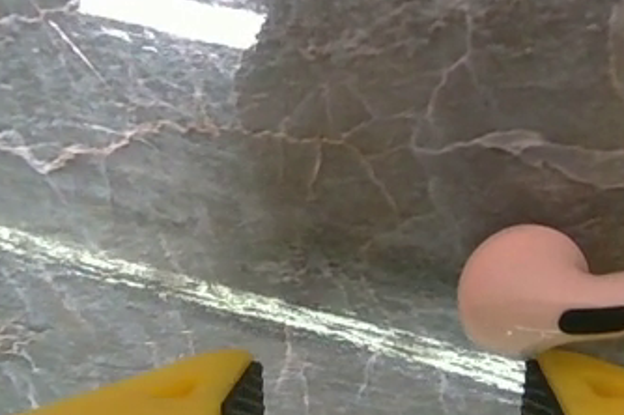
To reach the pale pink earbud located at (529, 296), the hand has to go right.
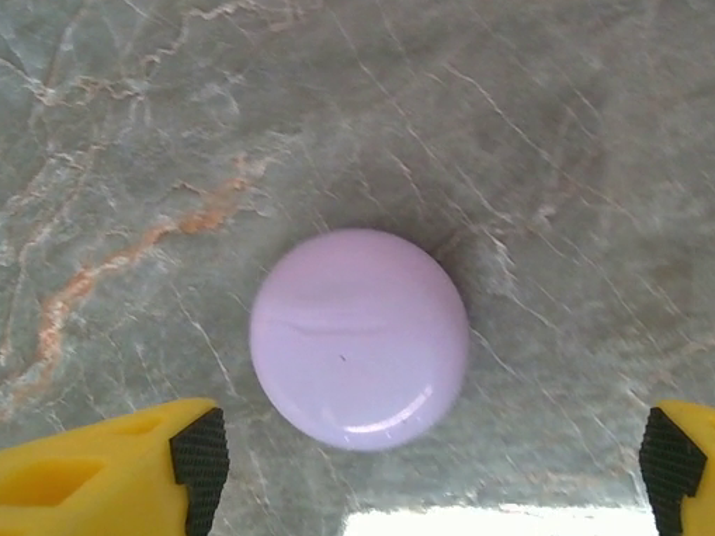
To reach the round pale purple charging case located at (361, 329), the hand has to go left.
